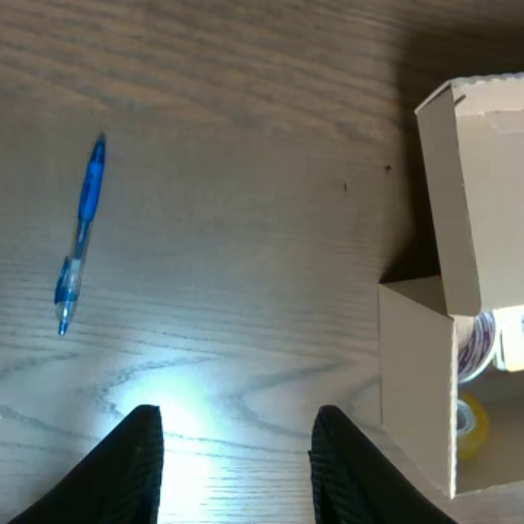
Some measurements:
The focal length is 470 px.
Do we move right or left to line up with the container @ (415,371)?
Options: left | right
right
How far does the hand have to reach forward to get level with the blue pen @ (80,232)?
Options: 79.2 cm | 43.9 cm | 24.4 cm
24.4 cm
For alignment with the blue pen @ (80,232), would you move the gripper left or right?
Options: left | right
left
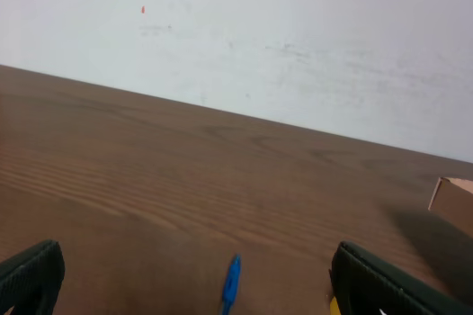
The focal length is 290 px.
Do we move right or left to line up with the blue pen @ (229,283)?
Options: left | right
right
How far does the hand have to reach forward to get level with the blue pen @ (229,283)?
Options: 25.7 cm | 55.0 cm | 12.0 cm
12.0 cm
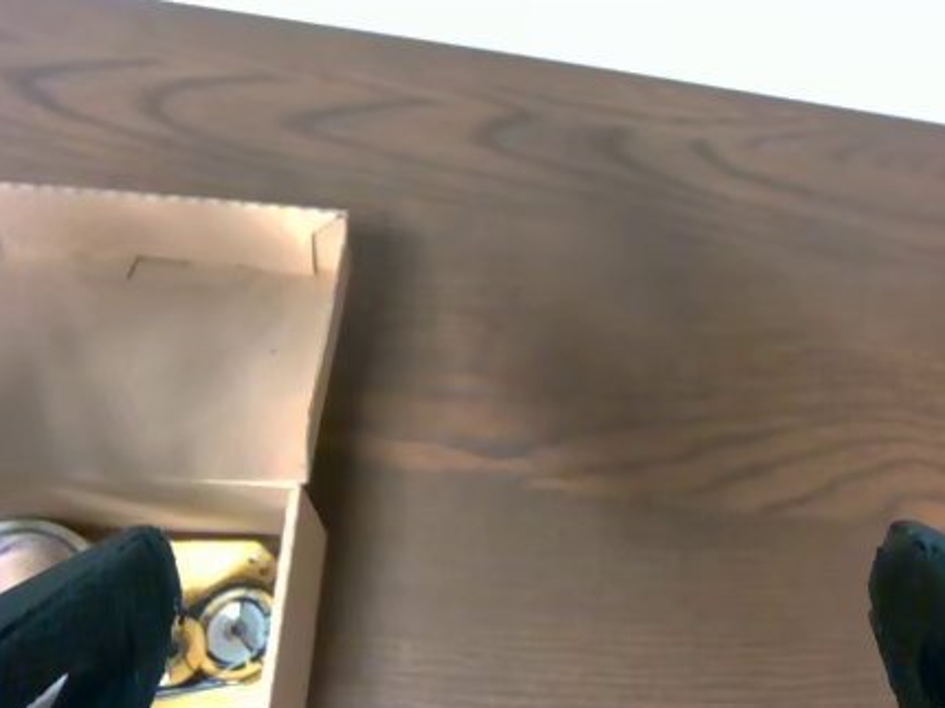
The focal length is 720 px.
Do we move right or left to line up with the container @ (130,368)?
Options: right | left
left
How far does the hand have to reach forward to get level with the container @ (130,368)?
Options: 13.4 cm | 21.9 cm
21.9 cm
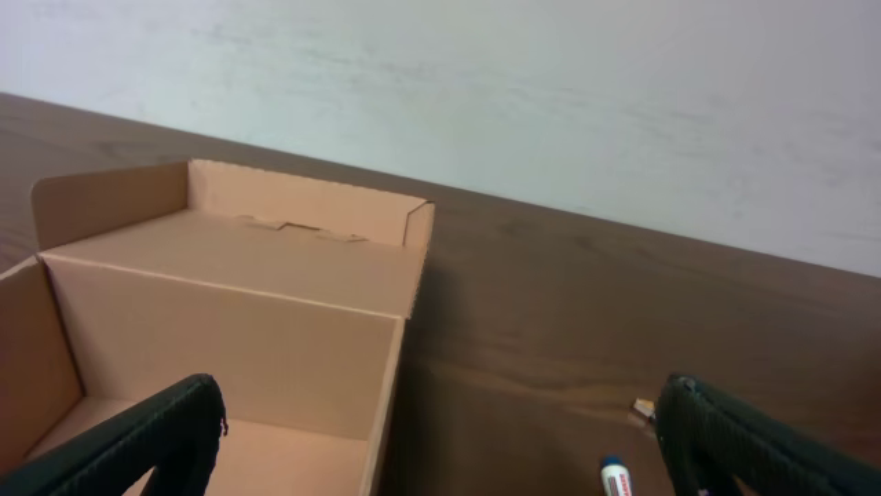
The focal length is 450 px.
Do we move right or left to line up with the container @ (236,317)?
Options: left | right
left
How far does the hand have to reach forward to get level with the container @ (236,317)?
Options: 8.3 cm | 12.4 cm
12.4 cm
